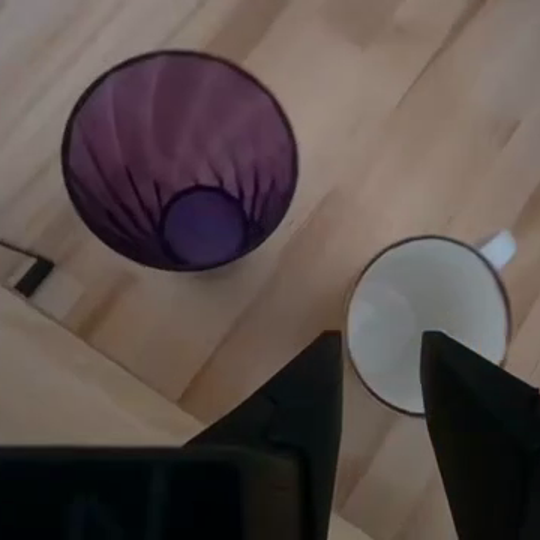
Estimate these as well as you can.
When laying out callouts, which side of the purple tumbler, left or right, is farther from the gripper?
left

If you were aiming the camera, would you swing it left or right to put the mug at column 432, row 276 dead centre?
right

During a left-to-right gripper sweep in the camera's view, is the purple tumbler reached before or after the gripper's present spot?
before

If the image is revealed gradually from the bottom up, which of the purple tumbler or the mug appears first?
the mug

